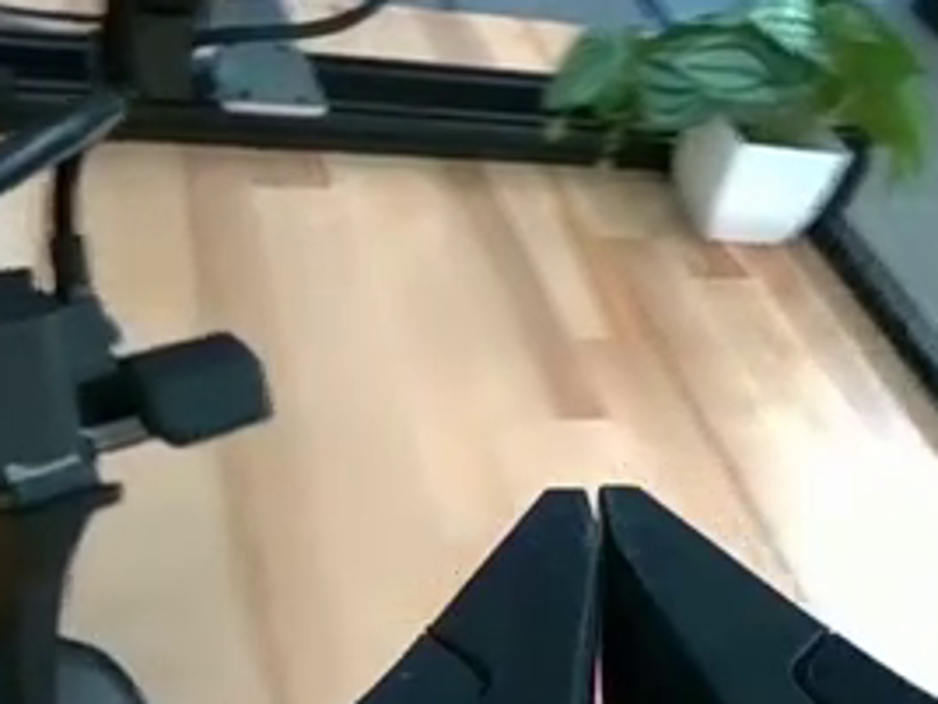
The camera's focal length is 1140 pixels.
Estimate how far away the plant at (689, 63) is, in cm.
61.4
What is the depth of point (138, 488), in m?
0.410
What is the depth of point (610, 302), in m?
0.572
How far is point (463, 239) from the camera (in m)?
0.580
